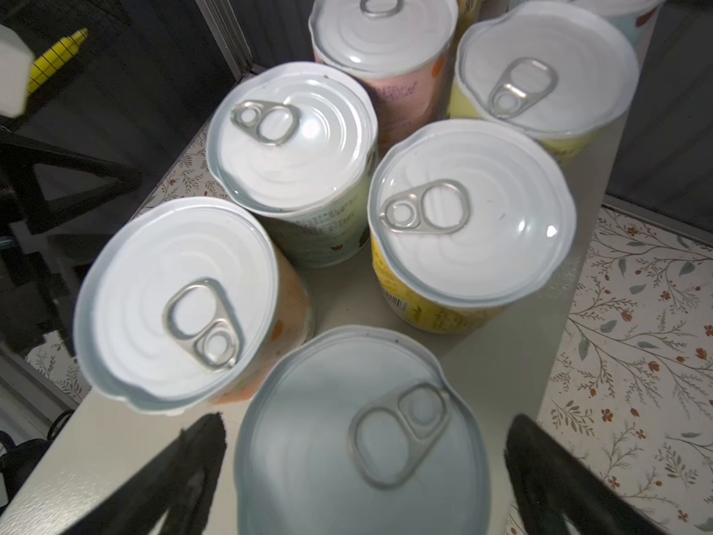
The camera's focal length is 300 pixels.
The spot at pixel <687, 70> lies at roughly 0.356m from the camera.
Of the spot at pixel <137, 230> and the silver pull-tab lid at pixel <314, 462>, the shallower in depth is the silver pull-tab lid at pixel <314, 462>.
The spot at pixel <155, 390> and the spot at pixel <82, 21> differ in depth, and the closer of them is the spot at pixel <155, 390>.
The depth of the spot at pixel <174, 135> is 0.701m.
